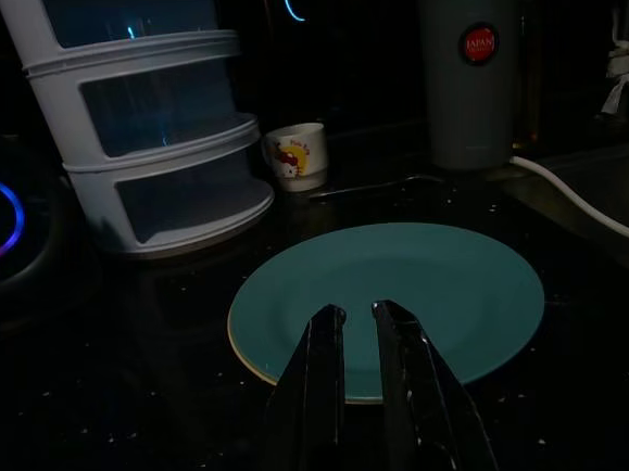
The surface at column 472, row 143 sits 22.5 in from the camera.
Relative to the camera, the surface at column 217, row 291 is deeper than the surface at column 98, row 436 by 5.7 in.
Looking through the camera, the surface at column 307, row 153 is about 23.9 in away.
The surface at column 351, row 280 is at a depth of 14.7 in.
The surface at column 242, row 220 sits 20.8 in from the camera.
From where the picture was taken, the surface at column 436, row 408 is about 2.8 in away.
